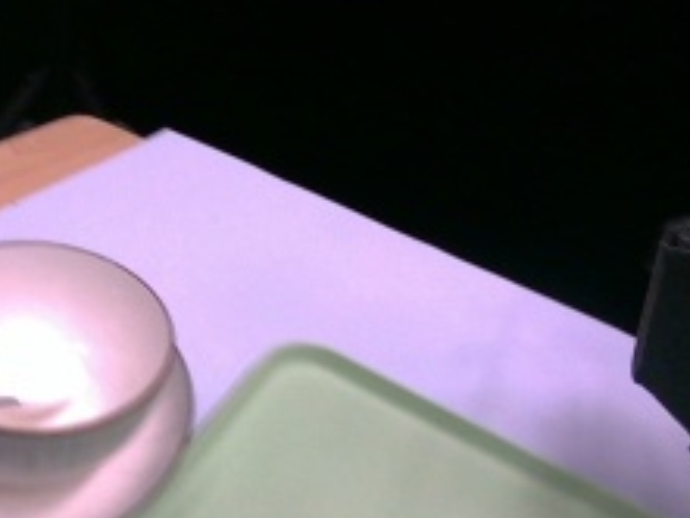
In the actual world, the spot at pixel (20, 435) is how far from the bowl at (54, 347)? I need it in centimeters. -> 8.5 cm
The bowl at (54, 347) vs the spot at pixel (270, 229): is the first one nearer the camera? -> yes
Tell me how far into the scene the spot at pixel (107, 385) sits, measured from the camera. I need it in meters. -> 0.290 m
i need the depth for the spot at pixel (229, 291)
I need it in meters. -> 0.451 m
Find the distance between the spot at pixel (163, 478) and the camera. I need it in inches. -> 11.1 in
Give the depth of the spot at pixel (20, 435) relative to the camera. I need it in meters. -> 0.226 m
